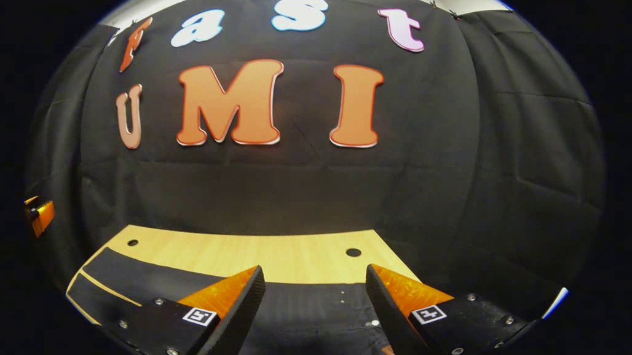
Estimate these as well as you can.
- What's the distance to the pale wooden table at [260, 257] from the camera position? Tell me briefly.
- I'd estimate 0.576 m.
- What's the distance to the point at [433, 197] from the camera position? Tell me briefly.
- I'd estimate 0.747 m.
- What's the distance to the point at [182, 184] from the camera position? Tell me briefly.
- I'd estimate 0.594 m.
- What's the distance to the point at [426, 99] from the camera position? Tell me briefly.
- I'd estimate 0.591 m.
